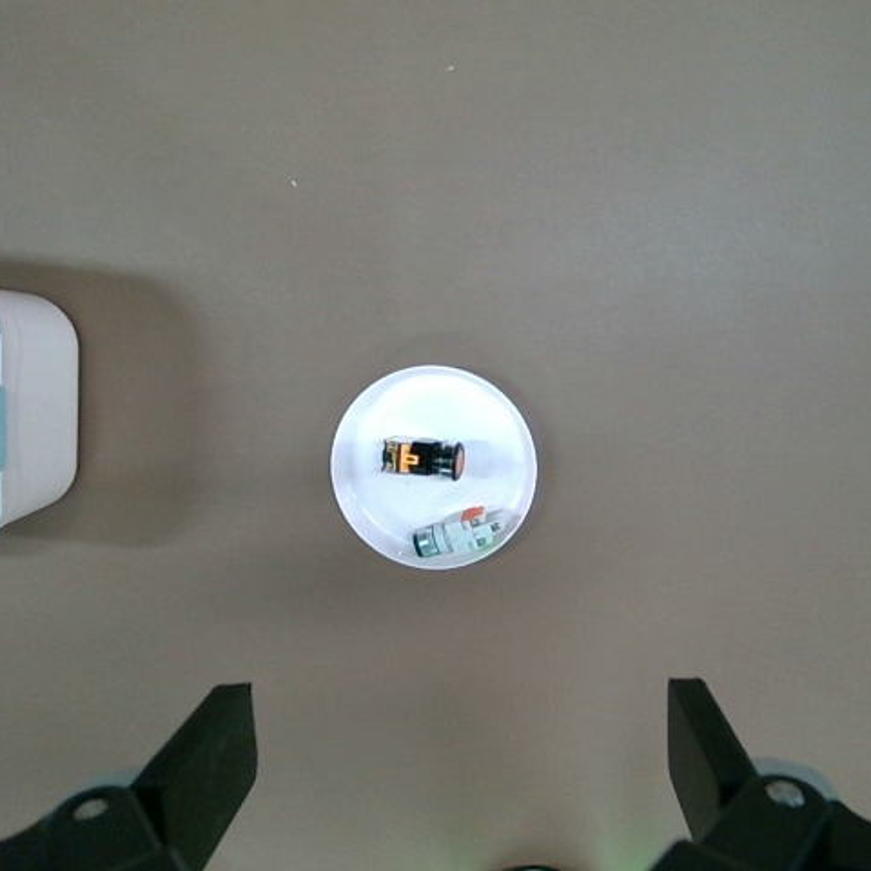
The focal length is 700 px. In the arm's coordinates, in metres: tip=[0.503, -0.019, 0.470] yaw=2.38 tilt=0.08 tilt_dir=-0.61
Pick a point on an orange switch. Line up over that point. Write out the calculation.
Orange switch: at (421, 459)
Going straight down, the gripper lands at: (533, 436)
Error right in the picture ≈ -0.094 m
Error up in the picture ≈ -0.014 m
Picture right, in the arm's axes = (cos(yaw), sin(yaw)) = (cos(2.38), sin(2.38)) = (-0.724, 0.690)
Picture up, in the arm's axes = (-sin(yaw), cos(yaw)) = (-0.690, -0.724)
Move = error right × picture right + error up × picture up = -0.094 × (-0.724, 0.690) + (-0.014) × (-0.690, -0.724) = (0.078, -0.055) m
Goal = tip + move = (0.503, -0.019) + (0.078, -0.055) = (0.581, -0.074) m
Length of the move = √(0.078² + (-0.055)²) = 0.095 m
Lined up already (within 0.02 m)? 0.095 ≥ 0.02, so no
